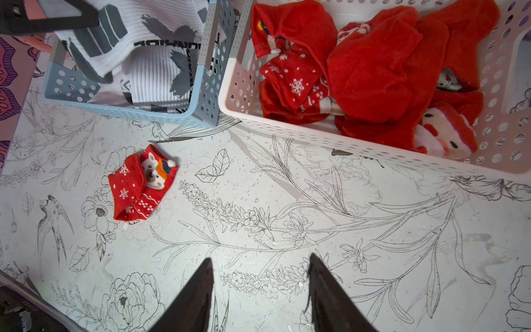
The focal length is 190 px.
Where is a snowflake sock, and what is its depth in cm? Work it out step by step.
Pixel: (141, 182)
Edges: (117, 169), (159, 202)
Apparent size = √((159 − 117)² + (202 − 169)²) = 53 px
Actual size ≈ 9.0 cm
Depth = focal length × actual size ÷ apparent size = 190 × 9.0 ÷ 53 = 32.3 cm
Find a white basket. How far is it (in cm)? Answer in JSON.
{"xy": [240, 105], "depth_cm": 25.5}
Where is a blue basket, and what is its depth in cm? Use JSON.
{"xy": [69, 89], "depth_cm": 33.0}
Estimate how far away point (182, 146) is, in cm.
32.5
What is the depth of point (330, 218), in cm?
25.4
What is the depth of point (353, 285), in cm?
23.8
